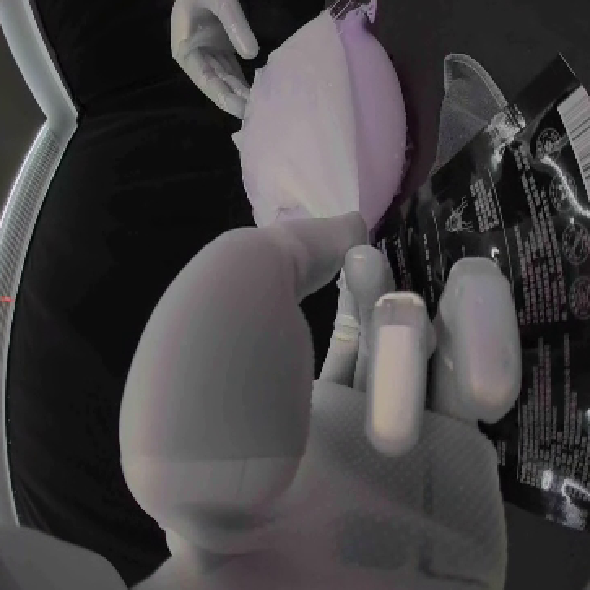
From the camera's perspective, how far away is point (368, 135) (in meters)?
0.131

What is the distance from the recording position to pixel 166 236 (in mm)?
677

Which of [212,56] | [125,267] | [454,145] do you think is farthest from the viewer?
[125,267]

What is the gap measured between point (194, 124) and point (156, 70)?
411 mm

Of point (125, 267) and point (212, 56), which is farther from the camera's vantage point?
point (125, 267)

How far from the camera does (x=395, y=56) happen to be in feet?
0.516

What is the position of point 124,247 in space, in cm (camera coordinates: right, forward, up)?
(-61.7, 65.4, 12.8)

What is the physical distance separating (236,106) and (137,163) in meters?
0.832

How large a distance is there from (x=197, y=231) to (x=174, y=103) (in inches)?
23.87

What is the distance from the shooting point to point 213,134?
77.3cm

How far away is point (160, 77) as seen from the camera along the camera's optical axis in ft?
2.585

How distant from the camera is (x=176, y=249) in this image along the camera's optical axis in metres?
0.673

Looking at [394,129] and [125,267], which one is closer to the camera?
[394,129]

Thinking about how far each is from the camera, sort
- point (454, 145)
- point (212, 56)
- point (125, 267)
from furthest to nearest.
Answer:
point (125, 267)
point (212, 56)
point (454, 145)

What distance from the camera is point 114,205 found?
2.237 ft

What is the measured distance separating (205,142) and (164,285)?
481 mm

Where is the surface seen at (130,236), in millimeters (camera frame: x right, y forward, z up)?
(-597, 664, 162)

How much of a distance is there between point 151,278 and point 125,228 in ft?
0.713

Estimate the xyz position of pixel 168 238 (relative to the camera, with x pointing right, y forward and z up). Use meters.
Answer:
(-0.436, 0.677, 0.151)

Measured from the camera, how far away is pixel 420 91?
13.9 cm

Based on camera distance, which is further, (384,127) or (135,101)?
(135,101)

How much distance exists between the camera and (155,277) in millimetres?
647

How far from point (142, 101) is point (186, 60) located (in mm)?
1034
